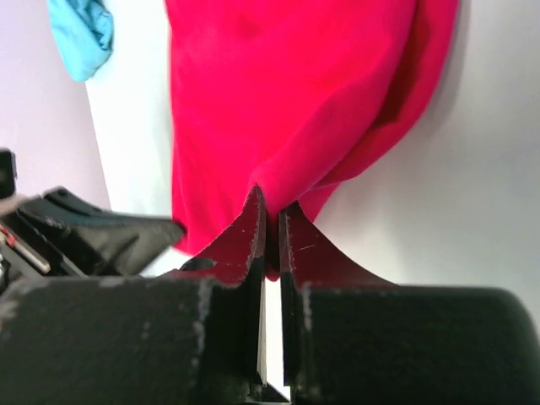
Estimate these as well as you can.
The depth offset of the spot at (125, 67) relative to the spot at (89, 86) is -19.4 centimeters.
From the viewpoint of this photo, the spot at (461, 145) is 15.1 centimeters away.
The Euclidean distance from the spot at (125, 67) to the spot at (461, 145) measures 47.2 centimeters.
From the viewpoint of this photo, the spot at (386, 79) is 17.7 centimeters away.
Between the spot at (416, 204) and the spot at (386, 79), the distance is 6.4 centimeters.
